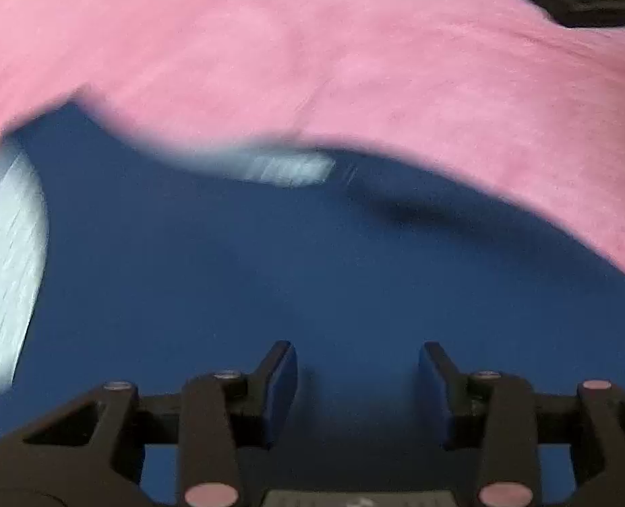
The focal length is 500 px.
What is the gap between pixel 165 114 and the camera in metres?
0.321

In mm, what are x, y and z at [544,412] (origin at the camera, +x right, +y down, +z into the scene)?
(45, 32, 87)

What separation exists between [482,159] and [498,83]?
84 millimetres

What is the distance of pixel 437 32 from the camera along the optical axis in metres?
0.370

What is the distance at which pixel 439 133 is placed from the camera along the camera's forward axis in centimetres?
30.6

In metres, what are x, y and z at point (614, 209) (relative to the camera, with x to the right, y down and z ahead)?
(0.189, -0.027, 0.272)

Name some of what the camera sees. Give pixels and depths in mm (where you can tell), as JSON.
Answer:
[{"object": "neck label", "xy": [288, 165]}, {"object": "pink cover", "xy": [303, 25], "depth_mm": 376}, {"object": "navy garment", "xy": [234, 288]}]

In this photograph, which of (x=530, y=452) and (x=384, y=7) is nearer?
(x=530, y=452)

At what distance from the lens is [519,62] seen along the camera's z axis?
351 mm

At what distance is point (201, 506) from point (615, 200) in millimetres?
308

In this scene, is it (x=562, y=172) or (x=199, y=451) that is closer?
(x=199, y=451)

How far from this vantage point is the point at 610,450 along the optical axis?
6.2 centimetres

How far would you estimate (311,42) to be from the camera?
14.22 inches

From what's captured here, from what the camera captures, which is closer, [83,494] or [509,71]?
[83,494]

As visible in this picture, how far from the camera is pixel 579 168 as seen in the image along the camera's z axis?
11.42 inches

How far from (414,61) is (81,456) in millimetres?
347

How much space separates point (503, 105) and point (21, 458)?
342 mm

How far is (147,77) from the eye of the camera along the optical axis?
0.346 metres
